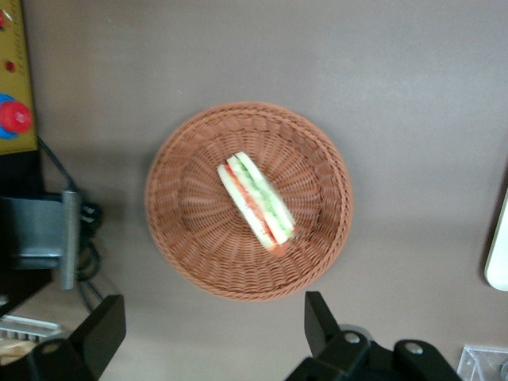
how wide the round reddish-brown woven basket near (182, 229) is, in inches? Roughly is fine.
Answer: approximately 11 in
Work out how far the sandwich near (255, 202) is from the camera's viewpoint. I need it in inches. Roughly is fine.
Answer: approximately 15 in
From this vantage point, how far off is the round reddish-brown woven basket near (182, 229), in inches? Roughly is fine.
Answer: approximately 19 in
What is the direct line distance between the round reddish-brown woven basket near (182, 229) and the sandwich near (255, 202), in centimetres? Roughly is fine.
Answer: approximately 15 cm
